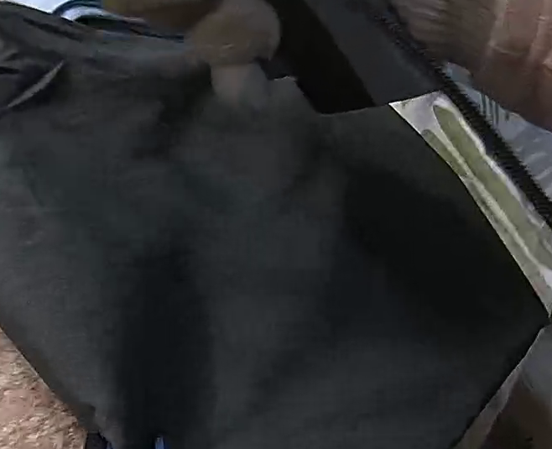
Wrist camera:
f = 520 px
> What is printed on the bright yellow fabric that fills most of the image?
The fabric that fills most of the image is dark grey or black rather than bright yellow, and no print is evident on it.
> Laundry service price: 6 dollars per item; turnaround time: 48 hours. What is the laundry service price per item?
6 dollars.
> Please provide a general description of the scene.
A large piece of dark fabric fills most of the view, with parts of it in deeper shadow. A surface with a green and white pattern is visible at the upper right beside a dark ridged strip. A light brownish textured surface shows at the lower left.
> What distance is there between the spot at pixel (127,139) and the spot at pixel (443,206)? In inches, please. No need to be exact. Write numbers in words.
six inches
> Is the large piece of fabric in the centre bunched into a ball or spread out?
Mostly spread out.
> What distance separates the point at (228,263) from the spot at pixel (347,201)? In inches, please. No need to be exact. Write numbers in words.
three inches
